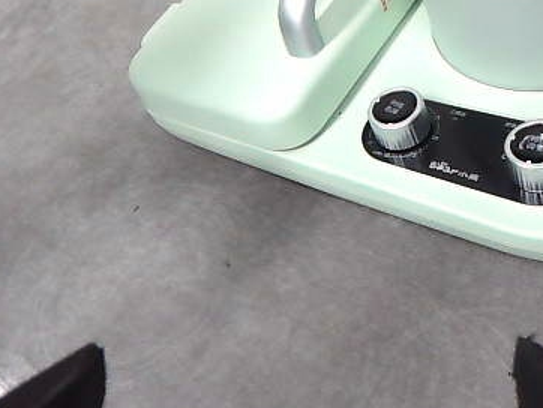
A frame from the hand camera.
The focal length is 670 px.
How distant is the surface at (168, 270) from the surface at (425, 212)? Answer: roughly 0.199 m
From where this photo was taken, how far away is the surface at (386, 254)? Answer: roughly 0.421 m
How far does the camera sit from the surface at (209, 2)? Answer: roughly 0.503 m
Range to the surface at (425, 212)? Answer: roughly 0.373 m
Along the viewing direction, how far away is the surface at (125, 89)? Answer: roughly 0.638 m
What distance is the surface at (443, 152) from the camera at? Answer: roughly 0.381 m
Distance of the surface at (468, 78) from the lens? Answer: roughly 0.407 m
